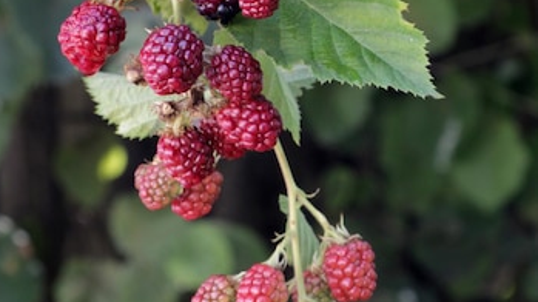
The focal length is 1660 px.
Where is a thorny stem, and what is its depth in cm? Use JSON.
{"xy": [296, 253], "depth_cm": 50.3}
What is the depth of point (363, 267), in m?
0.511
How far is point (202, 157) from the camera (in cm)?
50.5
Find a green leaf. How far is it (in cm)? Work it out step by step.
Pixel: (342, 31)
Edges: (238, 19), (426, 57)
Apparent size = sqrt((426 - 238)^2 + (57 - 19)^2) = 192 px
True size ≈ 5.9 cm
Depth = focal length * true size / apparent size = 1660 * 5.9 / 192 = 51.0 cm
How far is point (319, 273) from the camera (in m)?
0.525
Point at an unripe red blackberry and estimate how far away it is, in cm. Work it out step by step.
Pixel: (91, 36)
Edges: (73, 65), (110, 6)
Apparent size = sqrt((110 - 73)^2 + (65 - 6)^2) = 70 px
True size ≈ 2.2 cm
Depth = focal length * true size / apparent size = 1660 * 2.2 / 70 = 52.2 cm
